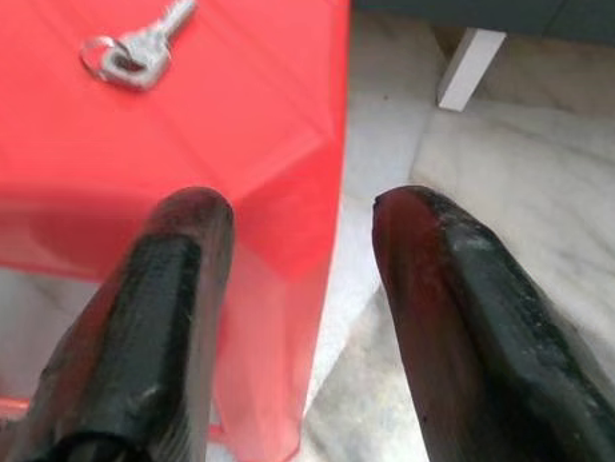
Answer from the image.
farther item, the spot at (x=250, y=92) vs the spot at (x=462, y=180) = spot at (x=462, y=180)
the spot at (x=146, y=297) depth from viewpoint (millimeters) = 62
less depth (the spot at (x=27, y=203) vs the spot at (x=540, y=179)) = spot at (x=27, y=203)
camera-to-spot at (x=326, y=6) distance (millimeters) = 203
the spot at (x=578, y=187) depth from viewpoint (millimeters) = 774
